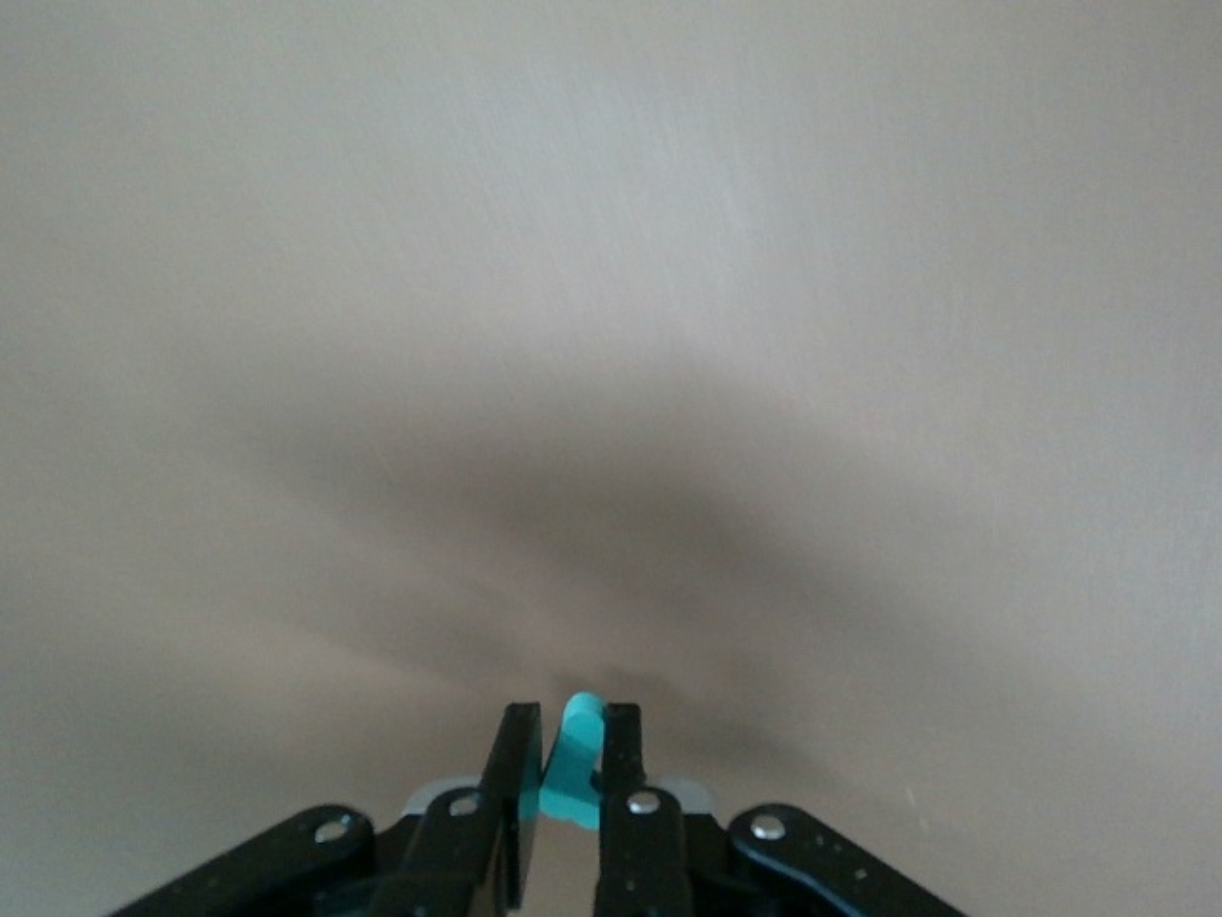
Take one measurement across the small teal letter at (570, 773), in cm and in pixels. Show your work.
True span ≈ 2.6 cm
Endpoints: (568, 821), (576, 693)
Span in pixels = √((576 − 568)² + (821 − 693)²) = 128 px
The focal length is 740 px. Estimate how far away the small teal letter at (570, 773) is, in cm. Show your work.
Distance from the camera = focal length × true span / span in pixels = 740 × 2.6 / 128 = 15.0 cm
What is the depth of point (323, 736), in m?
0.198
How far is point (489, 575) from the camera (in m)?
0.189
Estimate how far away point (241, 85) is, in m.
0.168
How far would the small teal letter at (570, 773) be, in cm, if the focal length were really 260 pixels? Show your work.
Distance from the camera = focal length × true span / span in pixels = 260 × 2.6 / 128 = 5.3 cm
